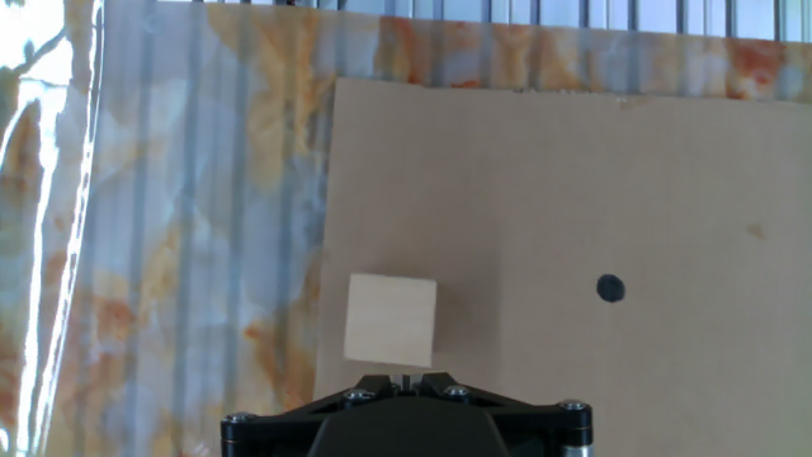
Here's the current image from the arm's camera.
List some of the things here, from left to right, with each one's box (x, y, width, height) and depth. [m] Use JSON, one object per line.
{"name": "brown cardboard sheet", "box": [316, 80, 496, 377], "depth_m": 0.455}
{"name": "light wooden cube", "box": [344, 274, 92, 93], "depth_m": 0.396}

